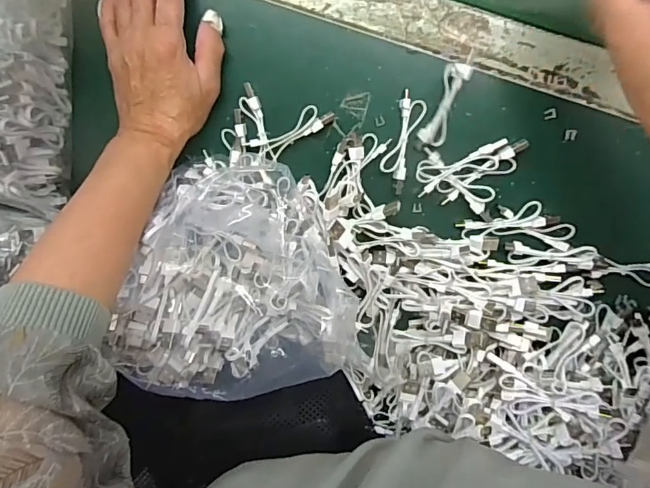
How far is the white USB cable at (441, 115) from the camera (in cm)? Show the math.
Edge pixels: (471, 49), (429, 146)
Physical span ≈ 8.3 cm
Span in pixels = √((471 - 429)² + (146 - 49)²) = 106 px
Focal length ≈ 460 px
Depth = focal length × physical span / span in pixels = 460 × 8.3 / 106 = 36.0 cm
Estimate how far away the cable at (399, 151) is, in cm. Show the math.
Edge pixels: (423, 100), (394, 194)
Physical span ≈ 8.0 cm
Span in pixels = √((423 - 394)² + (194 - 100)²) = 98 px
Depth = focal length × physical span / span in pixels = 460 × 8.0 / 98 = 37.6 cm
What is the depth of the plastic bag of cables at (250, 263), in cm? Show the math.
Edge pixels: (107, 351), (362, 351)
Physical span ≈ 20.1 cm
Span in pixels = 362 - 107 = 255 px
Depth = focal length × physical span / span in pixels = 460 × 20.1 / 255 = 36.3 cm
